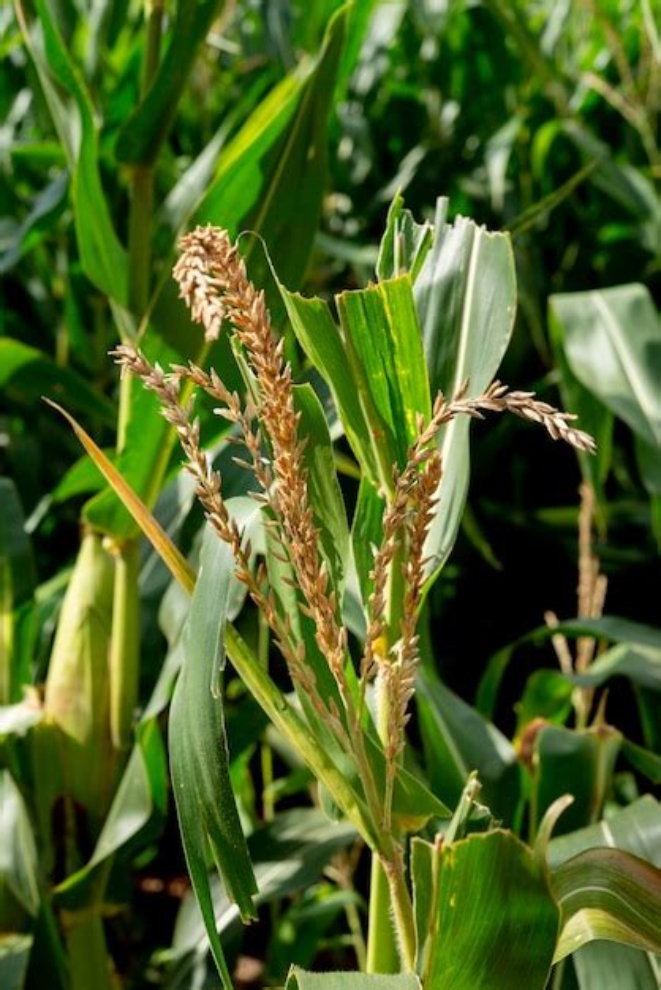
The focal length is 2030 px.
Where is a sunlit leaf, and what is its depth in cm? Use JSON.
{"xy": [207, 747], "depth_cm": 107.7}
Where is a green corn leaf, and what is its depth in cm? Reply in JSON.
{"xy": [236, 201], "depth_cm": 147.9}
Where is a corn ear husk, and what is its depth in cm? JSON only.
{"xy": [83, 688], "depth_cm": 150.7}
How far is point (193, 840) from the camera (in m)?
1.083
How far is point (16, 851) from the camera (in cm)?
146.7
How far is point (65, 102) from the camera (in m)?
1.536
